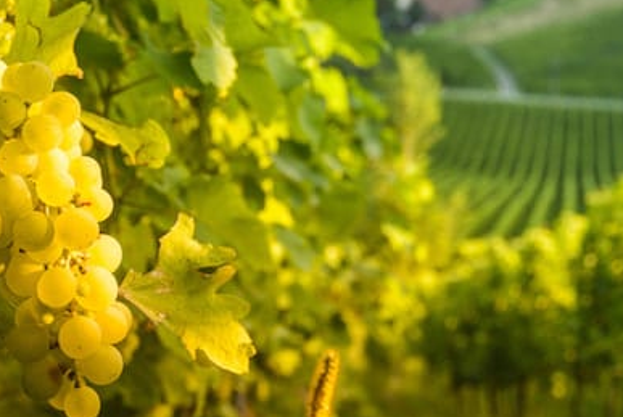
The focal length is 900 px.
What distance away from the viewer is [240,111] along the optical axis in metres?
1.06

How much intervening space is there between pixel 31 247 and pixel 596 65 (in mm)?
41592

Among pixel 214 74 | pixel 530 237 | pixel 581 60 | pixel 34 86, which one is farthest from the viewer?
pixel 581 60

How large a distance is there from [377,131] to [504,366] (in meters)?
6.54

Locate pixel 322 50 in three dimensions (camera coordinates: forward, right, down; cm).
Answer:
(129, 2, -23)

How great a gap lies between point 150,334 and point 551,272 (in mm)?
7187

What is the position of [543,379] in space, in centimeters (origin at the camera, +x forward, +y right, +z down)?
(837, 213, 156)

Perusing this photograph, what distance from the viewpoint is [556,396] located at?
27.2 feet

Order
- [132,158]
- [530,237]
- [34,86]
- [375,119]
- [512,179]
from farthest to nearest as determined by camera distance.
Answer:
[512,179] > [530,237] > [375,119] > [132,158] > [34,86]

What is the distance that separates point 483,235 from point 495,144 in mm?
10100

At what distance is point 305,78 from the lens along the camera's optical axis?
0.94 m

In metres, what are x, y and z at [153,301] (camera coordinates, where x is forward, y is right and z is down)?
(0.44, -0.08, 0.04)

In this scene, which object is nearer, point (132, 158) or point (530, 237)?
point (132, 158)

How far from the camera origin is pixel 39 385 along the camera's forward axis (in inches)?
16.2

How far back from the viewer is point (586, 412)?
816cm

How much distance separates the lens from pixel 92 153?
0.72 m

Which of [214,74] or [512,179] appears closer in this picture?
[214,74]

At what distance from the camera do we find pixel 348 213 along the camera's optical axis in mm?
1312

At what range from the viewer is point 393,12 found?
133 feet

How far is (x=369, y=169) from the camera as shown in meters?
2.31

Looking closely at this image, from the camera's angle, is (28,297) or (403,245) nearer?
(28,297)

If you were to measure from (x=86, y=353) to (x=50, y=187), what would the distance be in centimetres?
7

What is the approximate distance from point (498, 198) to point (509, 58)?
12.5 meters
